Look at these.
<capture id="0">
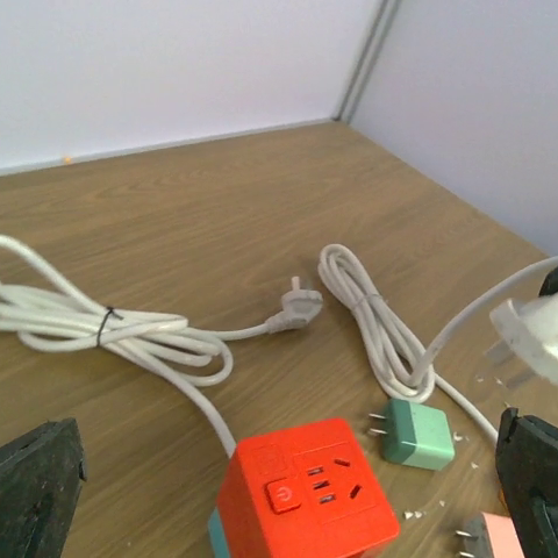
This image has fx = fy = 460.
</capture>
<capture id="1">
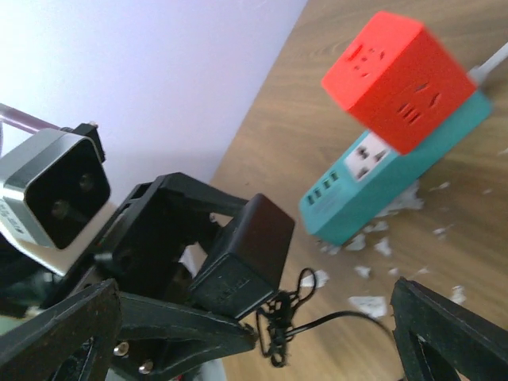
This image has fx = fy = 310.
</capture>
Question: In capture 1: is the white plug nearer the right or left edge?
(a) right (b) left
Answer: a

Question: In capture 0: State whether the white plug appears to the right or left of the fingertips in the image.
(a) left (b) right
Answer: b

